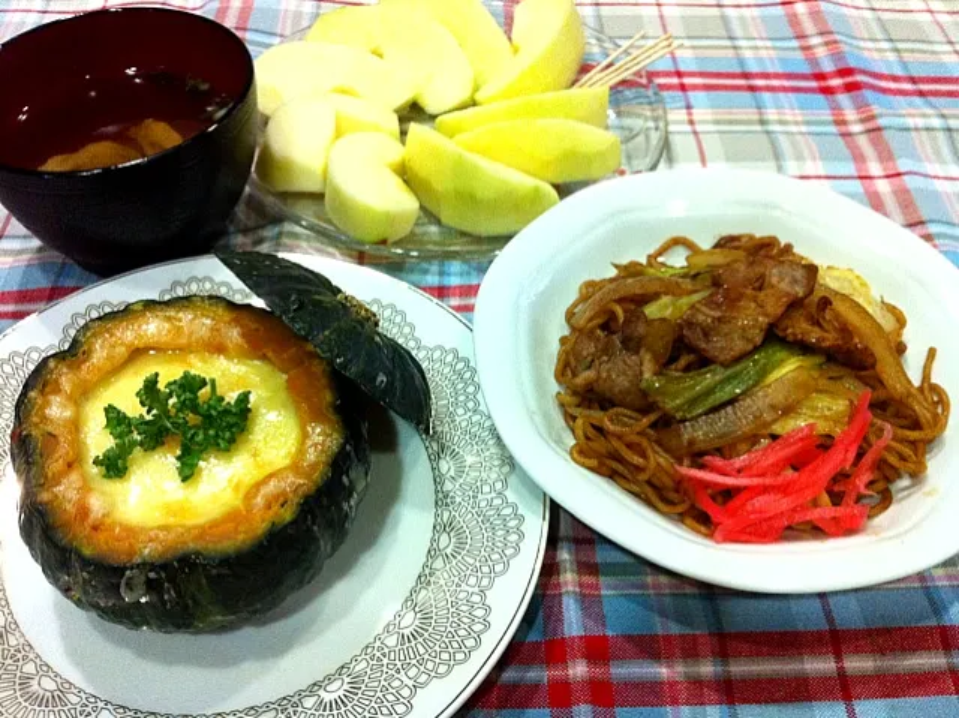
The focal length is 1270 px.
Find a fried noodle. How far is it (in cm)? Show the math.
Location: (636, 429)
Edge pixels: (555, 375), (929, 444)
Span in the image = √((929 − 555)² + (444 − 375)²) = 380 px
Real span ≈ 15.2 cm
Distance from the camera = focal length × real span / span in the image = 1270 × 15.2 / 380 = 50.8 cm
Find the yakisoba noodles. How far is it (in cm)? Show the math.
Location: (743, 388)
Edge pixels: (561, 347), (941, 430)
Span in the image = √((941 − 561)² + (430 − 347)²) = 389 px
Real span ≈ 15.7 cm
Distance from the camera = focal length × real span / span in the image = 1270 × 15.7 / 389 = 51.3 cm
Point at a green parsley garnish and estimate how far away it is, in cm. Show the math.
Location: (174, 421)
Edge pixels: (93, 459), (249, 402)
Span in the image = √((249 − 93)² + (459 − 402)²) = 166 px
Real span ≈ 6.0 cm
Distance from the camera = focal length × real span / span in the image = 1270 × 6.0 / 166 = 45.9 cm
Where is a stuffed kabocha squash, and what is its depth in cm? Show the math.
Location: (200, 454)
Edge pixels: (32, 553), (391, 341)
Span in the image = √((391 − 32)² + (553 − 341)²) = 417 px
Real span ≈ 15.1 cm
Distance from the camera = focal length × real span / span in the image = 1270 × 15.1 / 417 = 46.0 cm
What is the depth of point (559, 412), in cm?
52.3
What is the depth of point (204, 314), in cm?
49.4
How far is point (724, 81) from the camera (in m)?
0.756
